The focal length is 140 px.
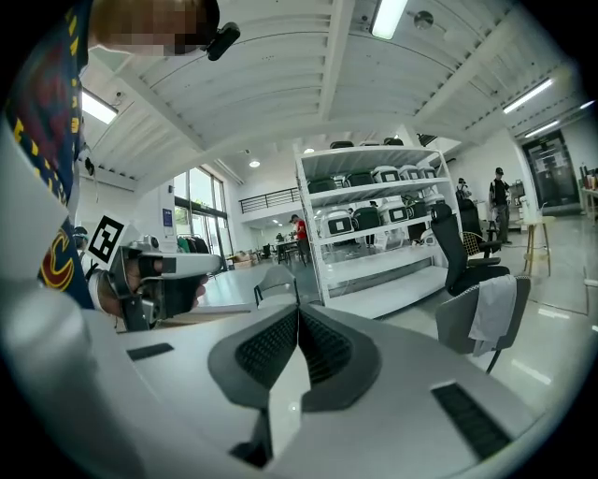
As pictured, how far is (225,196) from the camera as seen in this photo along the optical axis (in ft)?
21.821

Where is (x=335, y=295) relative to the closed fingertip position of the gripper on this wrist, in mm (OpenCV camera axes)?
(524, 772, 1756)

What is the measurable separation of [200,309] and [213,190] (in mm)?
5658

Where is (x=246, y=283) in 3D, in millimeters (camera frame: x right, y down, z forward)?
(-1259, 1136, 3160)

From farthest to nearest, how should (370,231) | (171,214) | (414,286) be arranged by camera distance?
(171,214), (414,286), (370,231)

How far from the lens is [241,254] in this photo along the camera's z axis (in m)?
6.386

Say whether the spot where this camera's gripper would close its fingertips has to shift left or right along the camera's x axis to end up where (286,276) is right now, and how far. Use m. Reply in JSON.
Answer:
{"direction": "left", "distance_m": 0.159}

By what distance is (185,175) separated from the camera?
4.073 metres

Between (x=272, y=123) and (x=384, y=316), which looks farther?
(x=272, y=123)

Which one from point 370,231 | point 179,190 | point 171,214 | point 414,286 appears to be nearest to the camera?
point 370,231

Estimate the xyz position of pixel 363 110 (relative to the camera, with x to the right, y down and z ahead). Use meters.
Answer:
(1.061, -2.051, 1.735)

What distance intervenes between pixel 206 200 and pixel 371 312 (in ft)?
21.717

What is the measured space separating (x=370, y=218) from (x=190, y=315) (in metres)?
3.039

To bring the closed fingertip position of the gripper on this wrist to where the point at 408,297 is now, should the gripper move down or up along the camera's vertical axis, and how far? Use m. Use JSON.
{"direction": "down", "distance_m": 0.631}

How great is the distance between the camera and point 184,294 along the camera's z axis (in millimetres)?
166

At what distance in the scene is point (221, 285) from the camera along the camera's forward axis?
3.293 m

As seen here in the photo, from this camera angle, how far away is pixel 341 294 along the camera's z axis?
73.14 inches

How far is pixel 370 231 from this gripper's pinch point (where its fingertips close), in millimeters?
1328

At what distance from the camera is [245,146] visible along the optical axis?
193.4 cm

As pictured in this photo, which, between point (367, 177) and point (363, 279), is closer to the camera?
point (367, 177)

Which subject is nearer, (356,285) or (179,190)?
(356,285)

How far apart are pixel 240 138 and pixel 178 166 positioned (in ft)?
3.901

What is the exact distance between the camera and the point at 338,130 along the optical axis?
1940mm

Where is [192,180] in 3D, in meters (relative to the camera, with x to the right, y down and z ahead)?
(-4.084, -2.147, 4.432)

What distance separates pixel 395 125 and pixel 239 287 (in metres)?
4.462

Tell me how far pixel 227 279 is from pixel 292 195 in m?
4.685

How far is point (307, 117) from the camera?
1779 mm
